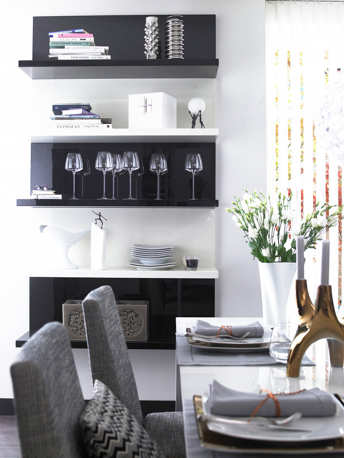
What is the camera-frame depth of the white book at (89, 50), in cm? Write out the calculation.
Edges: (63, 49), (108, 50)
Physical size across the view ≈ 27.0 cm
Apparent size = √((108 − 63)² + (50 − 49)²) = 45 px
Focal length ≈ 430 px
Distance = focal length × physical size ÷ apparent size = 430 × 27.0 ÷ 45 = 258.0 cm
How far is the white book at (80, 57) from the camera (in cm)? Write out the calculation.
Edges: (57, 57), (110, 57)
Physical size across the view ≈ 32.2 cm
Apparent size = 110 − 57 = 53 px
Distance = focal length × physical size ÷ apparent size = 430 × 32.2 ÷ 53 = 261.2 cm
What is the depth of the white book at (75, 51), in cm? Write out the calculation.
Edges: (49, 51), (108, 50)
Physical size across the view ≈ 35.8 cm
Apparent size = √((108 − 49)² + (51 − 50)²) = 59 px
Distance = focal length × physical size ÷ apparent size = 430 × 35.8 ÷ 59 = 260.9 cm
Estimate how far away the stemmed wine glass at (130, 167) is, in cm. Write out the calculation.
Edges: (130, 151), (130, 199)
Physical size across the view ≈ 28.5 cm
Apparent size = 199 − 151 = 48 px
Distance = focal length × physical size ÷ apparent size = 430 × 28.5 ÷ 48 = 255.3 cm
